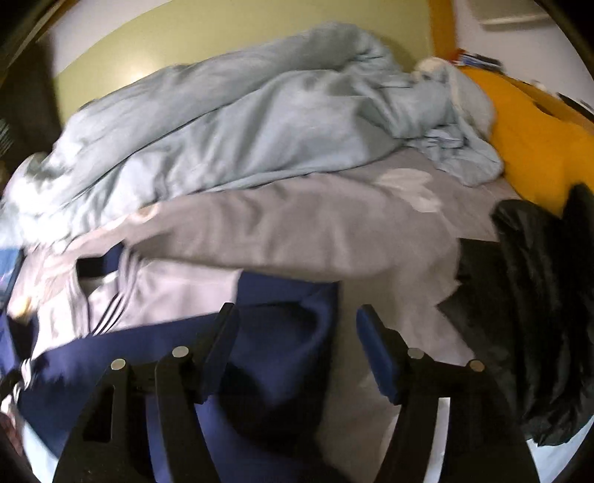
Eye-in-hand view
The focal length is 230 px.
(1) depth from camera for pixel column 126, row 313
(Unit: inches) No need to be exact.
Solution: Close to 8 in.
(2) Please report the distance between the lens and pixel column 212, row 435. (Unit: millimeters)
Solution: Depth: 110 mm.
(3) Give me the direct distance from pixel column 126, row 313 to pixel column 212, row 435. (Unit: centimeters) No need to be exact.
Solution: Straight line: 18 cm.
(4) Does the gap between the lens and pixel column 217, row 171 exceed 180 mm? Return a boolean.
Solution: true
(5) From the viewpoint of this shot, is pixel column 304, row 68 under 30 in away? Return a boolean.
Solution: true
